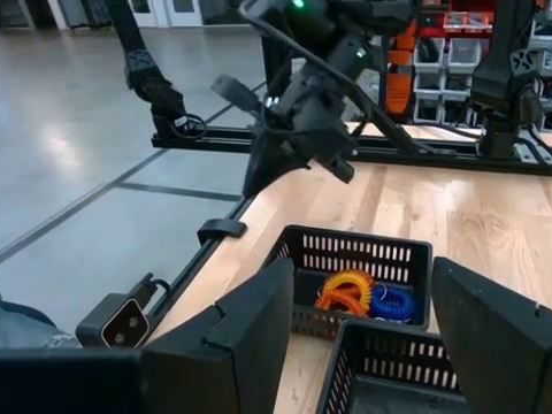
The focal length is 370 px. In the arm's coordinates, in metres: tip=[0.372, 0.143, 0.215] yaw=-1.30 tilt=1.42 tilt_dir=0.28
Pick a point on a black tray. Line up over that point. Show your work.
Black tray: pixel (324, 251)
Going straight down, the gripper lands: below the picture
Offset right in the picture ≈ -0.023 m
Offset up in the picture ≈ 0.251 m
Picture right, in the arm's axes = (cos(yaw), sin(yaw)) = (cos(-1.30), sin(-1.30)) = (0.267, -0.964)
Picture up, in the arm's axes = (-sin(yaw), cos(yaw)) = (0.964, 0.267)
Move = offset right × picture right + offset up × picture up = -0.023 × (0.267, -0.964) + 0.251 × (0.964, 0.267) = (0.236, 0.089) m
Target = tip + move = (0.372, 0.143) + (0.236, 0.089) = (0.608, 0.232) m
Distance to move = √(0.236² + 0.089²) = 0.252 m
Already lined up (within 0.02 m)? 0.252 ≥ 0.02, so no
